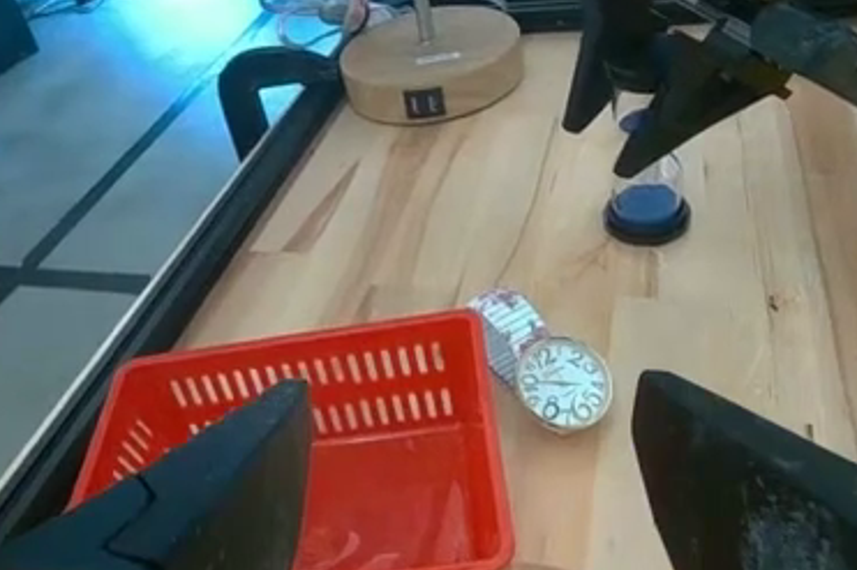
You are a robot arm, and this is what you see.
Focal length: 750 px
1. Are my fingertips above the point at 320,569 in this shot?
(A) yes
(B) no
A
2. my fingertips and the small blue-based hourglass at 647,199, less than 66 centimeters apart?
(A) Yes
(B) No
A
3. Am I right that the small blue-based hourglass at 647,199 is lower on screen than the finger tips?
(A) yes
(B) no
B
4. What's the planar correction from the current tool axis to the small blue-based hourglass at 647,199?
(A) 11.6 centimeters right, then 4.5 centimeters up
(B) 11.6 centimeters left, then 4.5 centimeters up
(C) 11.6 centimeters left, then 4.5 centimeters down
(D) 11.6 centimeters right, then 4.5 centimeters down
D
